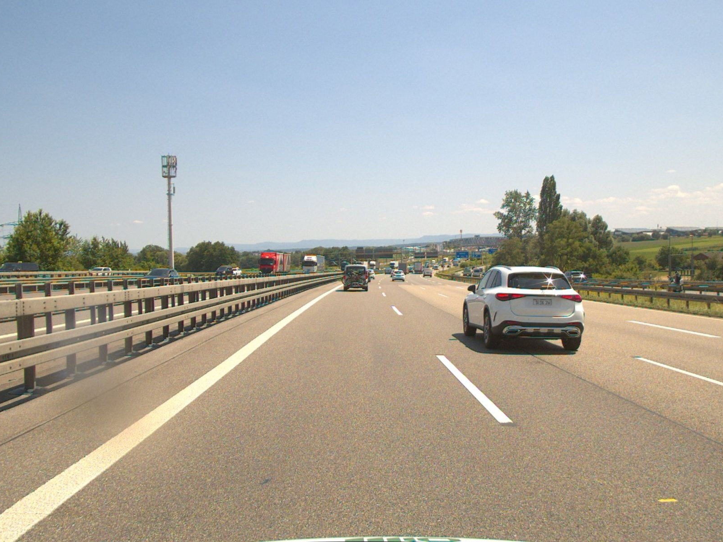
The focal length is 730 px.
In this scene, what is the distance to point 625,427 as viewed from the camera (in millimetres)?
7315

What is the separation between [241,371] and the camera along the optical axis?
36.7 ft

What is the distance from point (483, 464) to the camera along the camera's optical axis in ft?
19.4

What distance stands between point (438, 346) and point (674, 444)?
8.46 m

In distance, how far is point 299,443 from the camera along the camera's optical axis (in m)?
6.46

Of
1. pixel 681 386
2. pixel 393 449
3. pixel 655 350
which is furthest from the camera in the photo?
pixel 655 350

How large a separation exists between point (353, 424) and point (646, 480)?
9.69ft

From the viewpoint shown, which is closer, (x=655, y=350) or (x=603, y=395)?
(x=603, y=395)

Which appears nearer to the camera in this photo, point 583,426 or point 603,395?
point 583,426

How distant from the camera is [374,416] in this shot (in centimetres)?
777

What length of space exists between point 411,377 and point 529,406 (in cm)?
246

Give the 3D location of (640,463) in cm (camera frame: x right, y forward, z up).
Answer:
(229, 600, -151)

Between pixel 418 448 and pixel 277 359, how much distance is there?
264 inches

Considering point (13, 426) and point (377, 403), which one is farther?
point (377, 403)

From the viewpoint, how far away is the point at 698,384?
1025cm

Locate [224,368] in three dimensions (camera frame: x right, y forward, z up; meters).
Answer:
(-2.15, 11.51, -1.46)

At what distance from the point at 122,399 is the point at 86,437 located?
6.55 feet

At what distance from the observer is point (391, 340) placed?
1599 centimetres

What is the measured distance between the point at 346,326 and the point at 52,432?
13.1 meters

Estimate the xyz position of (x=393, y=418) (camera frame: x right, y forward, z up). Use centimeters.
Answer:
(34, 768, -148)

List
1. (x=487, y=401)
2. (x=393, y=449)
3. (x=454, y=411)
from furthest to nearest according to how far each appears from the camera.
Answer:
(x=487, y=401) → (x=454, y=411) → (x=393, y=449)

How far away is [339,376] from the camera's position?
421 inches

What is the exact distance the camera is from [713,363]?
12.7 meters
